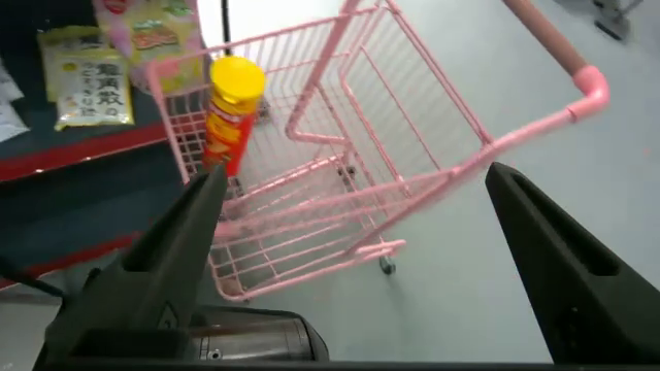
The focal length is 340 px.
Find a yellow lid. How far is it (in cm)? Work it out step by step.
Location: (237, 75)
Edge pixels: (212, 83), (263, 74)
Span in pixels = √((263 - 212)² + (83 - 74)²) = 52 px
Real span ≈ 6.5 cm
Distance = focal length · real span / span in pixels = 340 · 6.5 / 52 = 42.5 cm
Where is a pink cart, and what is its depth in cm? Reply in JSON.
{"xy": [388, 124], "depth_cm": 159.5}
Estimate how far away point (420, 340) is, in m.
1.140
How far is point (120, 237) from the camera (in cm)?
97.2
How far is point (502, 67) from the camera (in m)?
2.161
